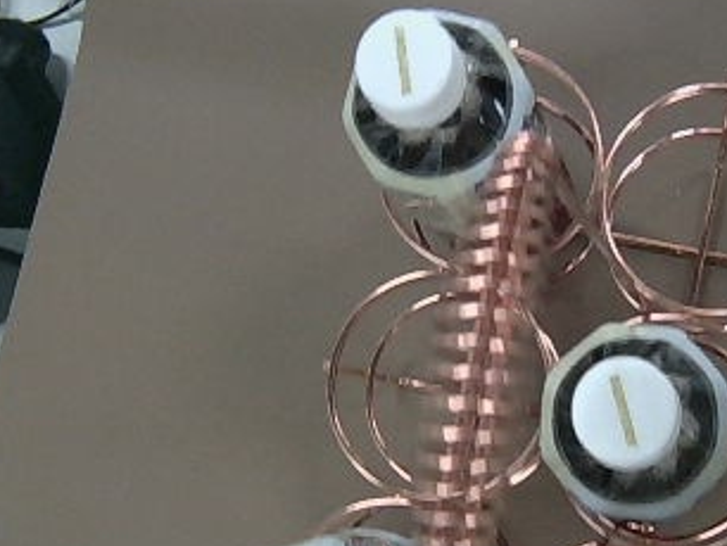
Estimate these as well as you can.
Find the depth of the spot at pixel column 136, row 364. Use millimeters. Number only.
564
For this image, determine the depth of the spot at pixel column 136, row 483. Use millimeters. Number only.
554
Give the pixel coordinates of a twisted handle.
column 511, row 233
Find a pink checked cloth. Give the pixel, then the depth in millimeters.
not found
